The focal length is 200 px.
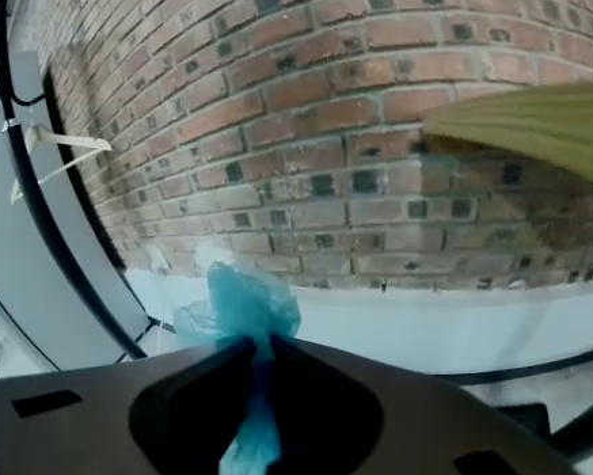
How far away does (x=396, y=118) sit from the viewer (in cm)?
29.0

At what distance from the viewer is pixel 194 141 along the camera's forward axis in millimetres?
396

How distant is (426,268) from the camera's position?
40.4 cm

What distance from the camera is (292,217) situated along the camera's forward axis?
1.419ft

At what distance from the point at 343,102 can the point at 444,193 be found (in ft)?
0.755

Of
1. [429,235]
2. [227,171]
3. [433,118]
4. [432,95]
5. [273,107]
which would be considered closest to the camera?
[433,118]

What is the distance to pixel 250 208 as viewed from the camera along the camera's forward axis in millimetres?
448

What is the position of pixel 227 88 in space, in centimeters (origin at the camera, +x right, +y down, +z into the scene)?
(-12.3, -28.5, 32.2)

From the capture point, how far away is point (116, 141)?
17.57 inches

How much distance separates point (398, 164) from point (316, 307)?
15.12 inches

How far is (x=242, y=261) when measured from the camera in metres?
0.540

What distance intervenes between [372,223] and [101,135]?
84.1 cm

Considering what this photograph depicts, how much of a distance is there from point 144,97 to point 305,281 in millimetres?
623

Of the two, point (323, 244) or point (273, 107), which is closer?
point (273, 107)

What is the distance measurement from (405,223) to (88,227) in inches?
44.40

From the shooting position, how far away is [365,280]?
462 millimetres

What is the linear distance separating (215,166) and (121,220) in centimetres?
56.2

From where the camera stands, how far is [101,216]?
0.674 meters

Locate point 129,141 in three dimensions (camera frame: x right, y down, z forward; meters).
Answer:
(-0.469, -0.278, 0.435)

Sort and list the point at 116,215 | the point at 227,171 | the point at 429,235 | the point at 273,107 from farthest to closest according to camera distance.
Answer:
the point at 116,215
the point at 227,171
the point at 429,235
the point at 273,107

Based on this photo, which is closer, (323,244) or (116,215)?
(323,244)

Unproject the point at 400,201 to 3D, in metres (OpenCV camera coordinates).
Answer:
(0.189, -0.063, 0.355)

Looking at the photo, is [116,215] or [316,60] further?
[116,215]
